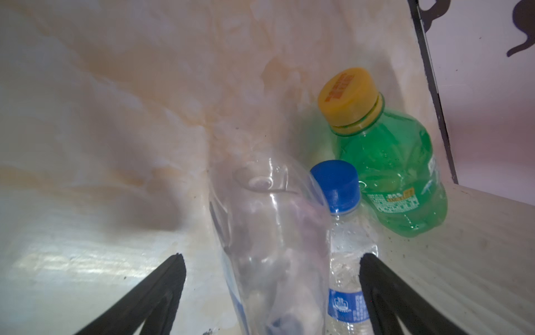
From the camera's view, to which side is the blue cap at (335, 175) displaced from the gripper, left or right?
Right
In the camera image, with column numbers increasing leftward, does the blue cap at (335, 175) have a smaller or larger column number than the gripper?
Smaller
